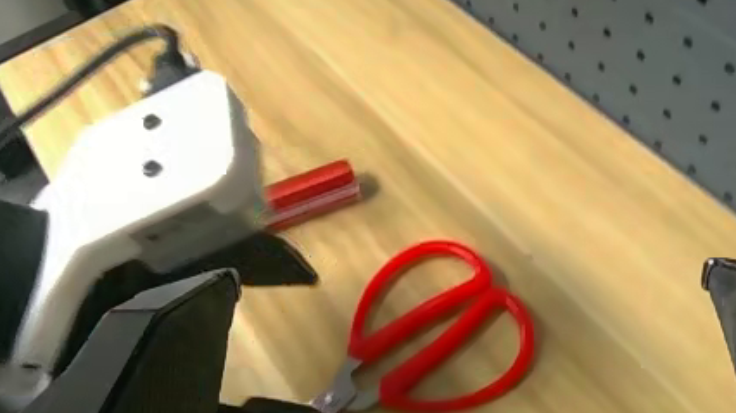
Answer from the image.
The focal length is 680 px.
What does the red-handled scissors measure across?
approx. 88 millimeters
